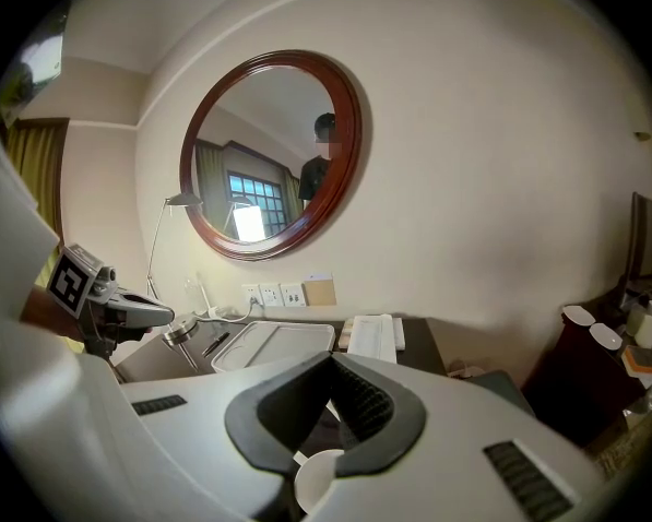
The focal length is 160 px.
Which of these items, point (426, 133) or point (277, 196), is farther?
point (277, 196)

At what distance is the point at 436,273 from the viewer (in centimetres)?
41.7

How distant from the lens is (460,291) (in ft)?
1.328

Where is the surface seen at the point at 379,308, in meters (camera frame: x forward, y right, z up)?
(0.494, 0.170, -0.151)

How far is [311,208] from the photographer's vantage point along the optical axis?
454mm

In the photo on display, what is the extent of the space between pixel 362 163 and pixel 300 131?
0.686ft

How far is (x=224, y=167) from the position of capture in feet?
1.673

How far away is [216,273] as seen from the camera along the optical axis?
67.0 cm

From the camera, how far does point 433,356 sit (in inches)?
12.02

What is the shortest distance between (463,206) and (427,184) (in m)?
0.118

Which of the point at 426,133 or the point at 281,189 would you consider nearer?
the point at 426,133

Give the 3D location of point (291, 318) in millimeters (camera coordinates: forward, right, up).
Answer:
(605, -136, -221)

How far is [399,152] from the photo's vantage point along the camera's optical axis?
36.5cm

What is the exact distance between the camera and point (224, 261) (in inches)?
25.06

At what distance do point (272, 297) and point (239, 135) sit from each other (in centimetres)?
60.0

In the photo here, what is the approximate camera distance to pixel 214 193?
553 mm

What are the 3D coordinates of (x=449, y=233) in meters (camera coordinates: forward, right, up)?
(0.380, 0.335, 0.079)

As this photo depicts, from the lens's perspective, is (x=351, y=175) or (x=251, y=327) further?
(x=251, y=327)

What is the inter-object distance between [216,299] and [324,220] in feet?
2.216

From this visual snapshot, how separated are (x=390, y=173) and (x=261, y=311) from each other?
67.7cm

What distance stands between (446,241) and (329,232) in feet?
1.098
